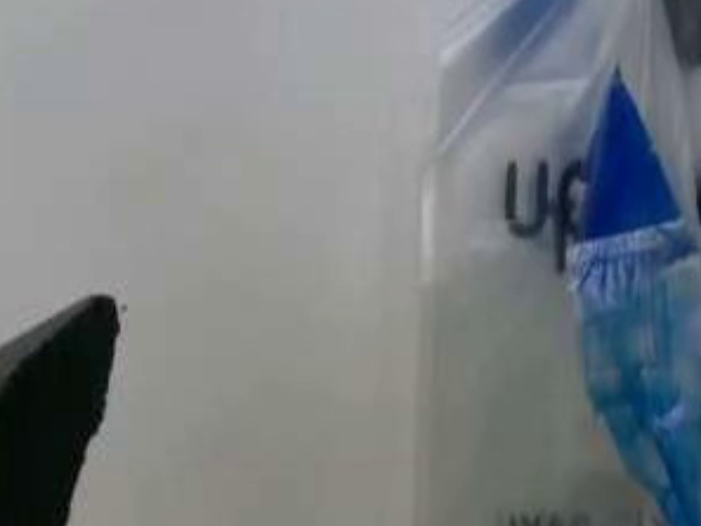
From the camera, how far is the spot at column 451, row 487? Roughly 40.8 cm from the viewpoint.
If I drew a straight line from the spot at column 451, row 487 to the spot at column 225, row 307, how long would it be? Around 14.5 cm, point to point.
what is distance of the spot at column 225, row 307 to the camera That's 42.7 cm.
How far would I have to move to get from the spot at column 579, row 5 to the spot at column 319, row 494 in a straight line? I'd say 25.1 cm.
From the camera, how far is the spot at column 232, row 248? Close to 42.4 cm.
